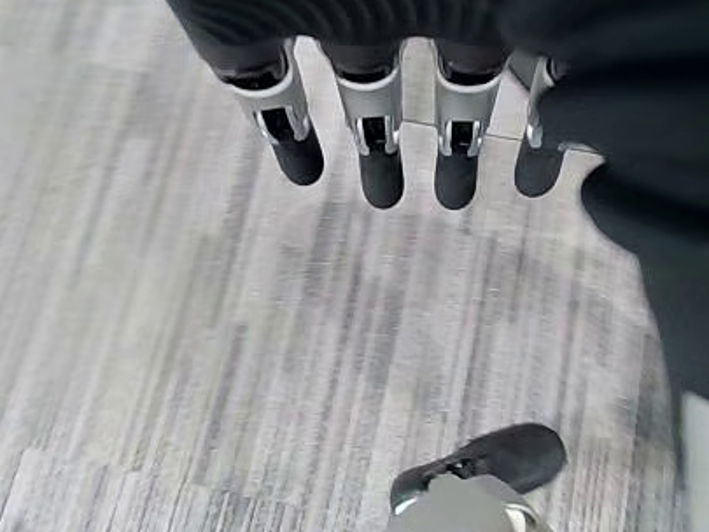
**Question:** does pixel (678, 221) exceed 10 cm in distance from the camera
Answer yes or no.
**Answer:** no

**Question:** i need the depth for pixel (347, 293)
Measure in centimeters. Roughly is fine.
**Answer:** 58 cm

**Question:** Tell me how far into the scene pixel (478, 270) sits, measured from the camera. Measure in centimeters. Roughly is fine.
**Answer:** 56 cm

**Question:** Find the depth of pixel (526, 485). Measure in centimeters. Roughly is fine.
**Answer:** 50 cm

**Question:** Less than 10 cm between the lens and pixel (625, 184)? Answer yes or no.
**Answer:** yes

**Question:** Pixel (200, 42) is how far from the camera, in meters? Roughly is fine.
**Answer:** 0.11 m

